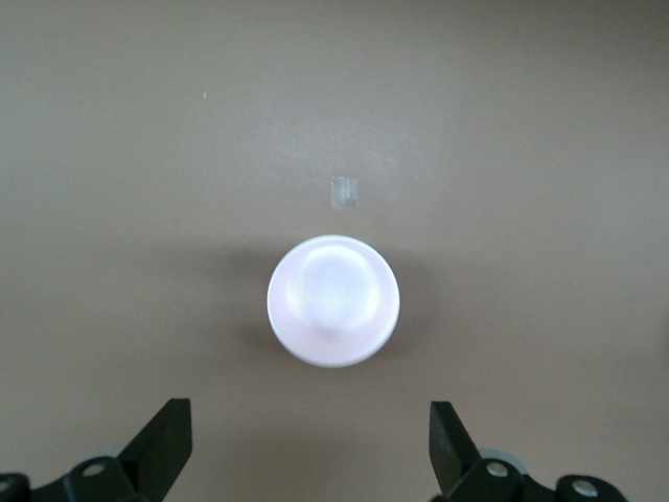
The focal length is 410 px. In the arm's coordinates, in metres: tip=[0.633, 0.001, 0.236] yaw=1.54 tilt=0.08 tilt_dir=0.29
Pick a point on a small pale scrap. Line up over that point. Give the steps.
Small pale scrap: at (345, 187)
Where the gripper would land: (321, 279)
Gap right in the image ≈ 0.025 m
Gap up in the image ≈ 0.090 m
Image right, in the arm's axes = (cos(yaw), sin(yaw)) = (cos(1.54), sin(1.54)) = (0.031, 1.000)
Image up, in the arm's axes = (-sin(yaw), cos(yaw)) = (-1.000, 0.031)
Move = gap right × image right + gap up × image up = 0.025 × (0.031, 1.000) + 0.090 × (-1.000, 0.031) = (-0.089, 0.028) m
New position = tip + move = (0.633, 0.001) + (-0.089, 0.028) = (0.544, 0.029) m
Length of the move = √((-0.089)² + 0.028²) = 0.093 m
Lined up before the move (within 0.02 m)? 0.093 ≥ 0.02, so no
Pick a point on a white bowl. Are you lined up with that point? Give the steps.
White bowl: at (332, 293)
Where the gripper would land: (321, 279)
Gap right in the image ≈ 0.010 m
Gap up in the image ≈ -0.014 m
Image right, in the arm's axes = (cos(yaw), sin(yaw)) = (cos(1.54), sin(1.54)) = (0.031, 1.000)
Image up, in the arm's axes = (-sin(yaw), cos(yaw)) = (-1.000, 0.031)
Move = gap right × image right + gap up × image up = 0.010 × (0.031, 1.000) + (-0.014) × (-1.000, 0.031) = (0.014, 0.010) m
New position = tip + move = (0.633, 0.001) + (0.014, 0.010) = (0.647, 0.011) m
Length of the move = √(0.014² + 0.010²) = 0.017 m
Lined up (within 0.02 m)? 0.017 < 0.02, so yes
